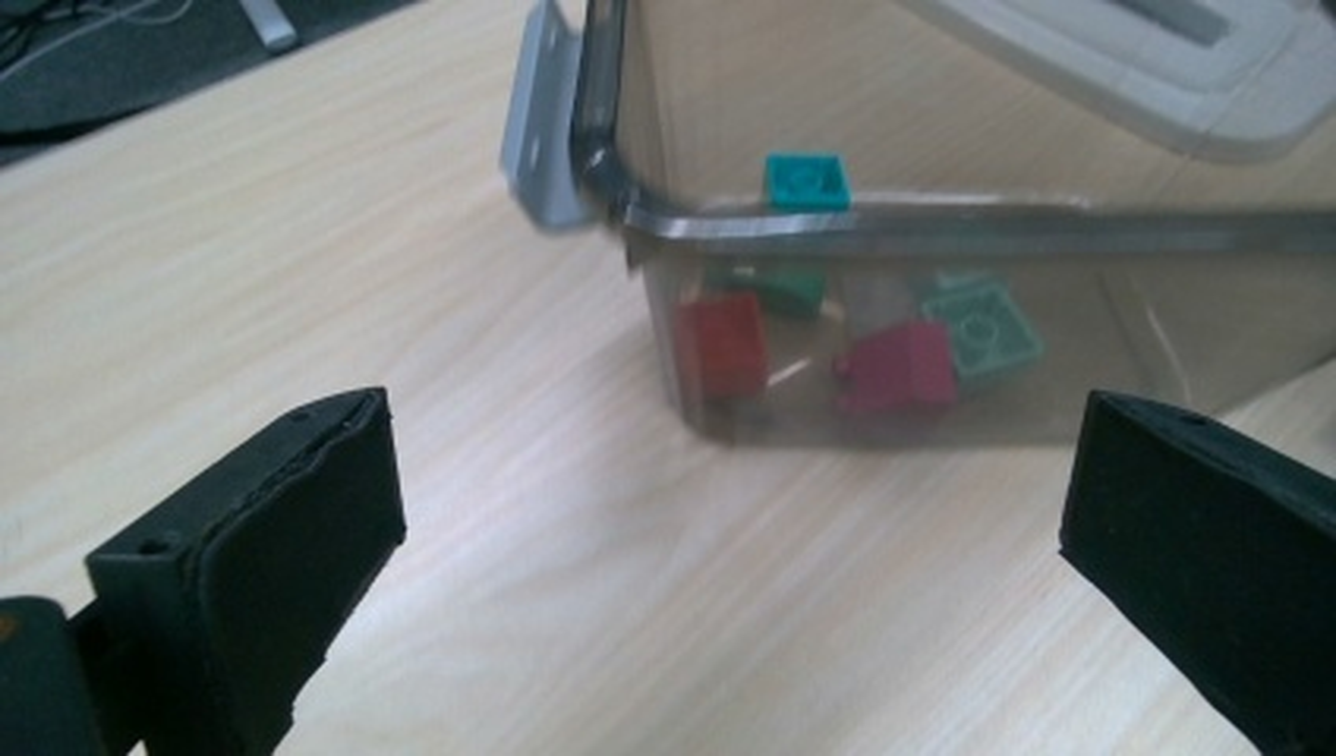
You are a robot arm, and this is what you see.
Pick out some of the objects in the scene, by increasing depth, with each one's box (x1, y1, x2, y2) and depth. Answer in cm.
- clear plastic bin: [504, 0, 1336, 444], 13.5 cm
- teal toy block: [706, 268, 826, 321], 16.2 cm
- teal toy block: [920, 280, 1046, 387], 17.5 cm
- red toy block: [674, 293, 769, 400], 19.0 cm
- red toy block: [835, 321, 958, 413], 19.0 cm
- teal toy block: [766, 154, 851, 211], 29.2 cm
- white plastic lid: [911, 0, 1336, 161], 31.2 cm

